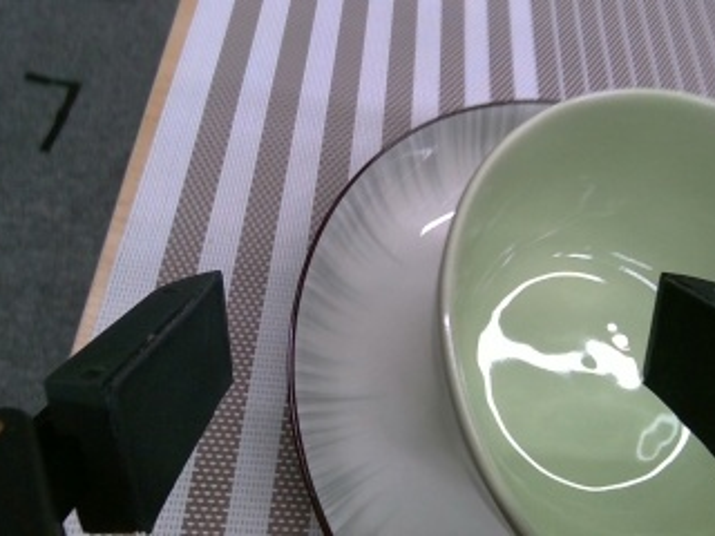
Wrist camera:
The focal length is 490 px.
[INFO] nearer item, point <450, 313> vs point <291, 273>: point <450, 313>
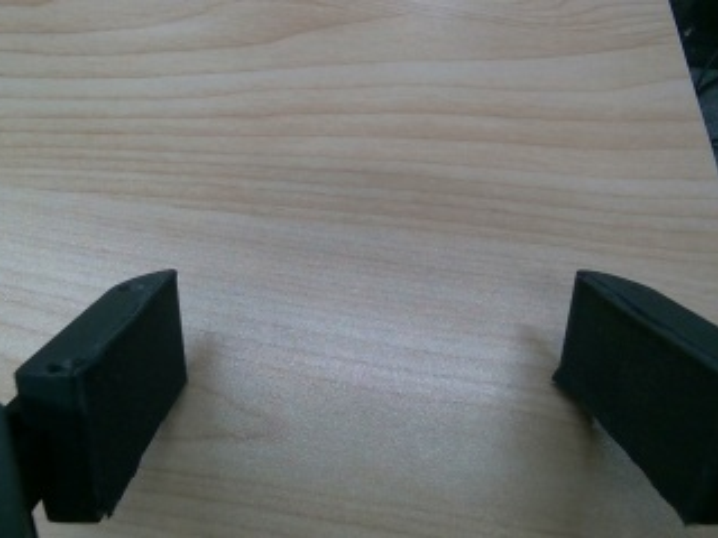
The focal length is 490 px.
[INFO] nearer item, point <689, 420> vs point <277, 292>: point <689, 420>
